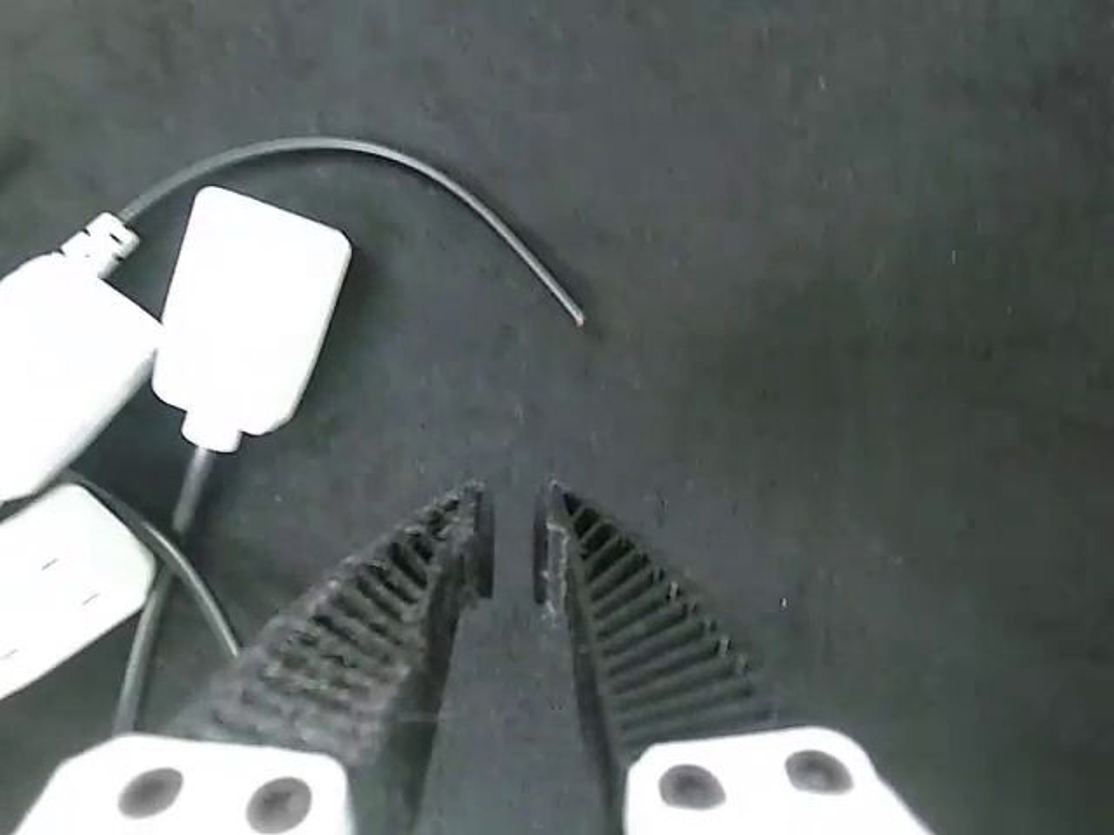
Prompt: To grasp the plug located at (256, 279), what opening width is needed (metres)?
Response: 0.033

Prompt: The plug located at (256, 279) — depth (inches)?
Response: 6.7

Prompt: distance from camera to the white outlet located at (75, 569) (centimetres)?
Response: 17.6

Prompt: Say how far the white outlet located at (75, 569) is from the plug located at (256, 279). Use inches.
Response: 3.0

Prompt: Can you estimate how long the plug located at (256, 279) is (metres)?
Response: 0.056

